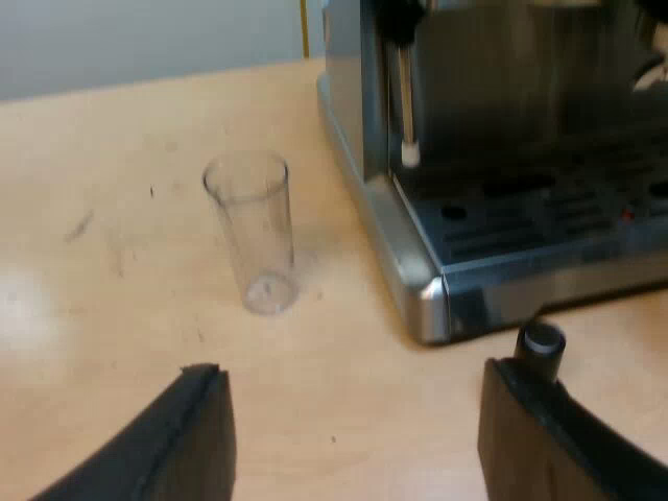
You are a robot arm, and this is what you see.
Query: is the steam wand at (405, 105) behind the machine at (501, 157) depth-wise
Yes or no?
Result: No
